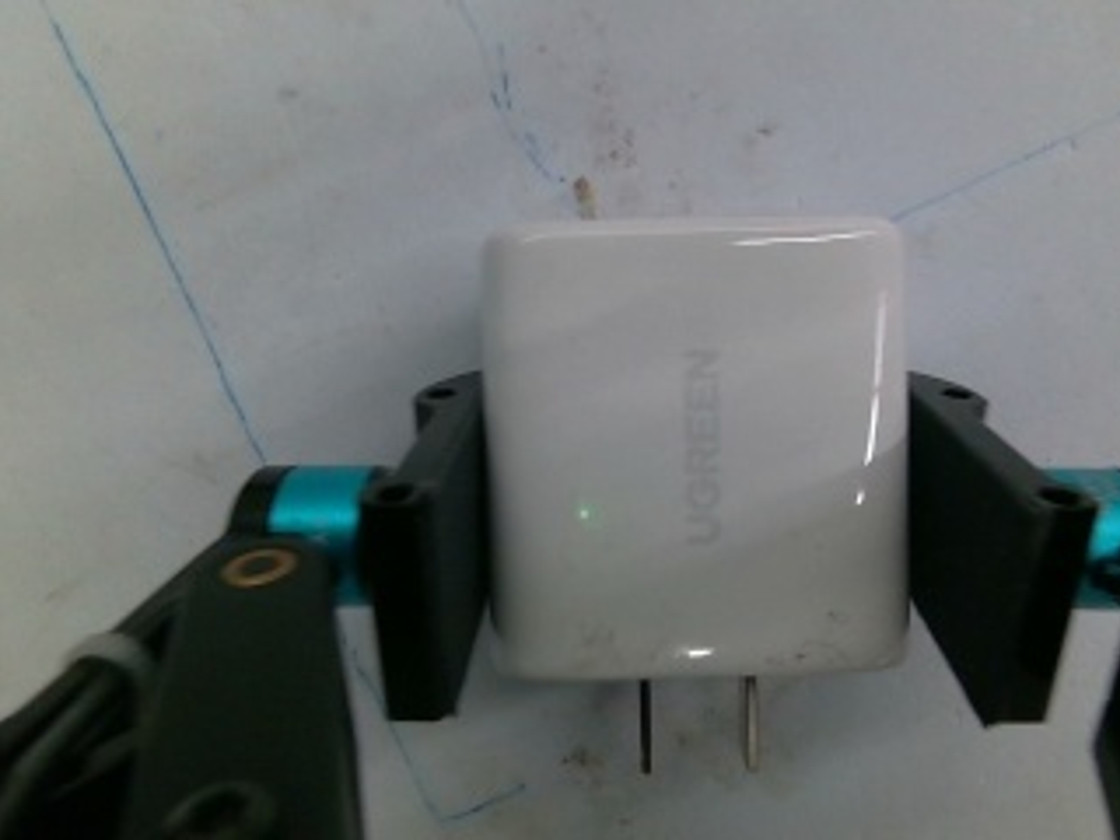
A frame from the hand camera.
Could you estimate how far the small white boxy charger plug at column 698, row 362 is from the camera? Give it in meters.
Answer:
0.076 meters or so.
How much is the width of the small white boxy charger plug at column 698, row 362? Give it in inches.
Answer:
Just about 1.7 inches.
